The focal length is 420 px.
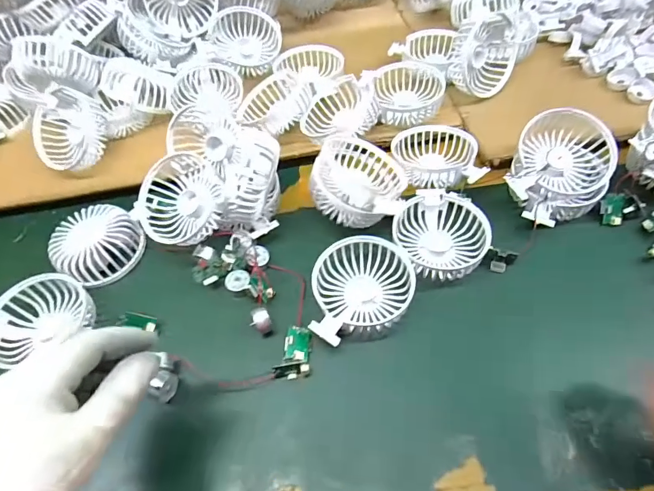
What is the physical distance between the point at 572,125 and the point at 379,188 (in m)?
0.21

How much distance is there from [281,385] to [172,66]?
439 millimetres

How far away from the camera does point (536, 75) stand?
0.57 metres

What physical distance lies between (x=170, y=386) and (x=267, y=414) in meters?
0.09

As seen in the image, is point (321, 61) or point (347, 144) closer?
point (347, 144)

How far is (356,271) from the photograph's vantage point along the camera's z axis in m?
0.40

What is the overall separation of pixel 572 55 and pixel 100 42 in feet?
2.12

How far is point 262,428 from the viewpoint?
379 millimetres

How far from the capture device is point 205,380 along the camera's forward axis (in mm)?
369

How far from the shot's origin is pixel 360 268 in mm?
399

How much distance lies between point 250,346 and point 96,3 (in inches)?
18.84

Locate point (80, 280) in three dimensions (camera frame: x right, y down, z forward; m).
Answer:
(-0.239, 0.034, 0.403)

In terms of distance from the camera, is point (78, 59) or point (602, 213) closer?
point (602, 213)

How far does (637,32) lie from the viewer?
0.55 metres

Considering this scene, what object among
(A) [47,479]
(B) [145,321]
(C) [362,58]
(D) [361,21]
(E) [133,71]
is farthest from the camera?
(D) [361,21]

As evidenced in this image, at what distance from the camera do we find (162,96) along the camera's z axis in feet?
1.67

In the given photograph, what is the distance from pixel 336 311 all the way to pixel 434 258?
108mm

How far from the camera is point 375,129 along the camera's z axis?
49.3 centimetres

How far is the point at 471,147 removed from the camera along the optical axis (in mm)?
447

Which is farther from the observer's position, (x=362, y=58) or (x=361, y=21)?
(x=361, y=21)

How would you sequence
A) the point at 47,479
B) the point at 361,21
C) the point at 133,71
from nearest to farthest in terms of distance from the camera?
the point at 47,479 → the point at 133,71 → the point at 361,21

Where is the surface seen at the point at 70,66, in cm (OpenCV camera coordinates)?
(-32.1, -22.4, 52.1)

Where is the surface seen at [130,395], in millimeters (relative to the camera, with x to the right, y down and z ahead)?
(-112, 86, 237)
